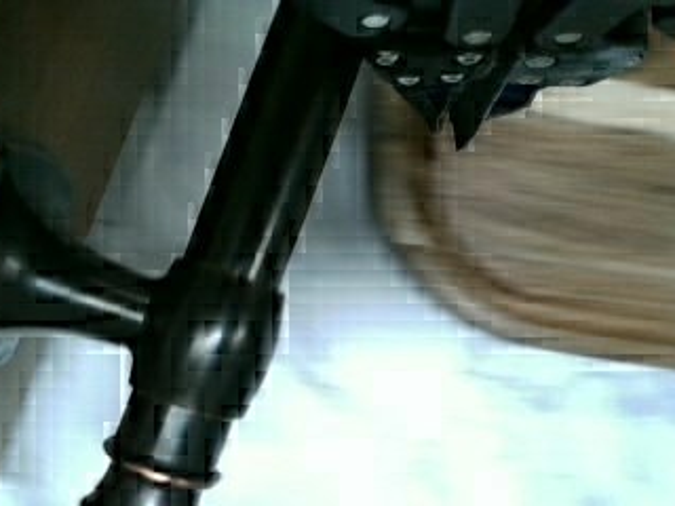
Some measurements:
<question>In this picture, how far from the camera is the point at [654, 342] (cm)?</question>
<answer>Approximately 21.3 cm</answer>
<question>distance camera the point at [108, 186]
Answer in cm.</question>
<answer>Approximately 21.3 cm</answer>
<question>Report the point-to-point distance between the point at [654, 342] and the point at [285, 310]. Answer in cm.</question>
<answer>Approximately 12.0 cm</answer>
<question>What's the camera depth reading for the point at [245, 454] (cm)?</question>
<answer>Approximately 21.2 cm</answer>
